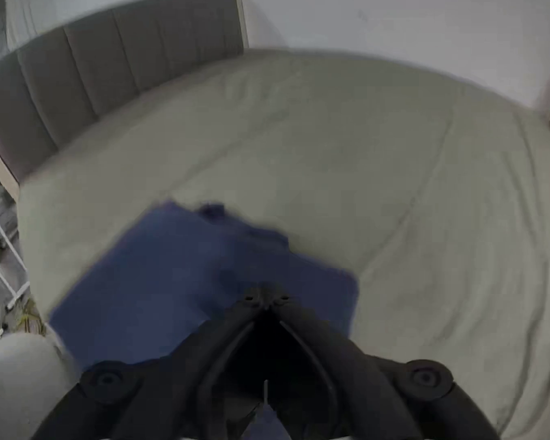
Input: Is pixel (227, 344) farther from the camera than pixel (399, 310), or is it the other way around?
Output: Pixel (399, 310).
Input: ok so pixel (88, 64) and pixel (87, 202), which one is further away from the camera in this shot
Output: Pixel (88, 64).
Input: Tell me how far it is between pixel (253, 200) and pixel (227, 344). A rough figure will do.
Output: ~0.18 m.
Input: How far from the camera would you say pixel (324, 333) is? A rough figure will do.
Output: ~0.07 m.
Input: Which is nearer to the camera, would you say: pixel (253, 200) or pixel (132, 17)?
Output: Pixel (253, 200).
